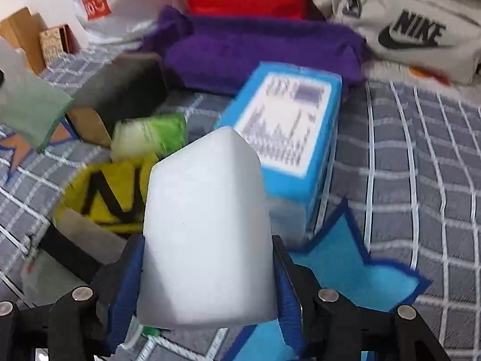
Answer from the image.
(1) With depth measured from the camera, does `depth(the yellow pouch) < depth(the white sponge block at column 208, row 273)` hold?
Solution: No.
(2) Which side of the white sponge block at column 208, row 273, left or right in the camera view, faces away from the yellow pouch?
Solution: Right.
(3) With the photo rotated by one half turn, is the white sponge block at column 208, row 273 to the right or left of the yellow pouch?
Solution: Left.
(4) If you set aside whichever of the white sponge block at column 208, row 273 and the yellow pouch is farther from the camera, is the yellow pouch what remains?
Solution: No.
